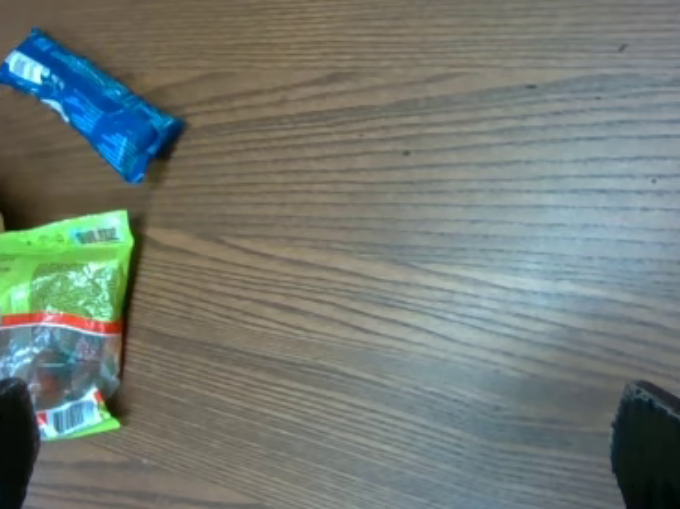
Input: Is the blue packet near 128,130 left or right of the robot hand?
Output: Left.
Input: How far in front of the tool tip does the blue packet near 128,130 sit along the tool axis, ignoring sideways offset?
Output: 33.6 cm.
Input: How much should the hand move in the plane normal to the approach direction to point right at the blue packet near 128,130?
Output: 14.1 cm to the left and 6.6 cm down.
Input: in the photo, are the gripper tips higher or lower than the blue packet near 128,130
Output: Lower.
